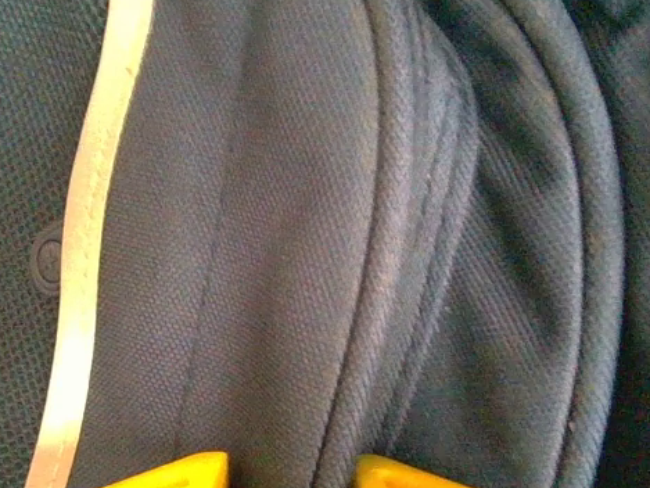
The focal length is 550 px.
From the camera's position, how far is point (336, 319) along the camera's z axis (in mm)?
77

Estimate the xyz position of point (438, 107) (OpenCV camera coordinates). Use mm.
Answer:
(17, -20, 84)

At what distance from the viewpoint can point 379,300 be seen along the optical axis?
0.253 feet

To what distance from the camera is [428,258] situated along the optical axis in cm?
8.5

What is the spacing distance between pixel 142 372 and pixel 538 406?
0.216ft

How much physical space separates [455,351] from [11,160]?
0.092m

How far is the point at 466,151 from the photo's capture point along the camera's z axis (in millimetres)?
87

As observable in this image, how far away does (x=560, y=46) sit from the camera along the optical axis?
0.279 ft

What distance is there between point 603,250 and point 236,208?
57 millimetres

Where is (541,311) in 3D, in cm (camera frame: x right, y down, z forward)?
(3.2, 1.0, 8.4)

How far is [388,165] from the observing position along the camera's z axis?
0.253 ft

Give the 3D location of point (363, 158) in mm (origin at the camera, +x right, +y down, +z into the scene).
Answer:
(5, -12, 77)

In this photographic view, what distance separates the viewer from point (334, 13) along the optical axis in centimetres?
8.0

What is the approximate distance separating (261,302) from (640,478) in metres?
0.066

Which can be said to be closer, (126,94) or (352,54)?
(352,54)

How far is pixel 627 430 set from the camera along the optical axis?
0.291 ft

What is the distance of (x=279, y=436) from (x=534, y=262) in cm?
4.6

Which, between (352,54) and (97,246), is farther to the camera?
(97,246)

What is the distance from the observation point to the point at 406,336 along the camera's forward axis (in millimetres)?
84

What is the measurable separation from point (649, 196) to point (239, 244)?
63 mm
